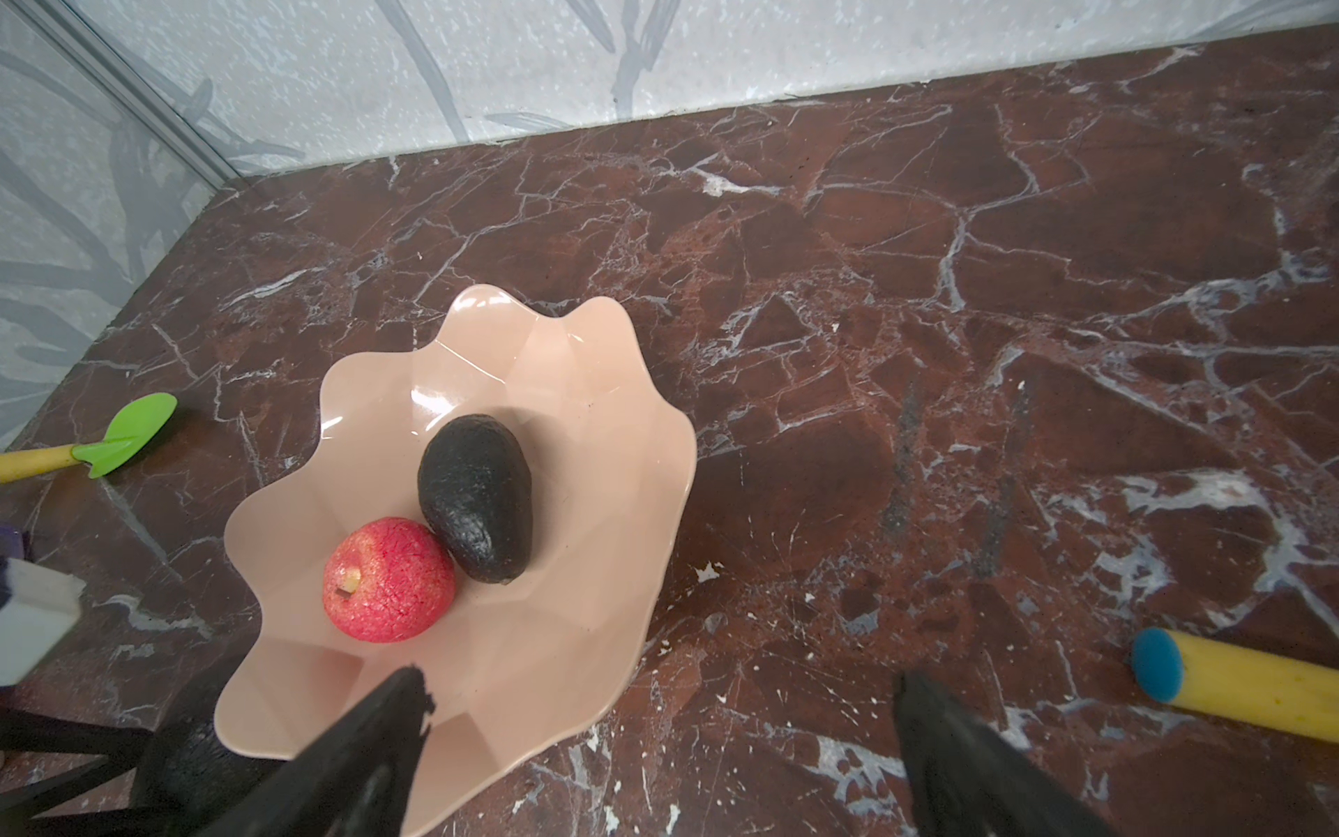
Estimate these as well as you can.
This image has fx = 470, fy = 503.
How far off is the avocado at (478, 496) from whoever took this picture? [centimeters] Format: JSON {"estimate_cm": 24.2}
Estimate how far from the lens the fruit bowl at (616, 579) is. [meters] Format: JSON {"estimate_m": 0.233}
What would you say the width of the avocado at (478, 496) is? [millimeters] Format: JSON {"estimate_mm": 57}
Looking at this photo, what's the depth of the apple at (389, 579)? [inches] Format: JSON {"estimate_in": 8.8}
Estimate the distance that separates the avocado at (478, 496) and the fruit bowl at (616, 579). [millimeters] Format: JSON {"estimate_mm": 81}
